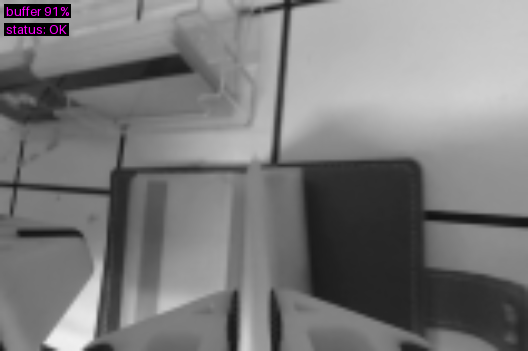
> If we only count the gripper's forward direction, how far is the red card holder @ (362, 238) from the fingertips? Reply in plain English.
Close to 4.7cm.
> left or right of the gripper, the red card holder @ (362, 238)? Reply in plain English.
Pretty sure it's right.
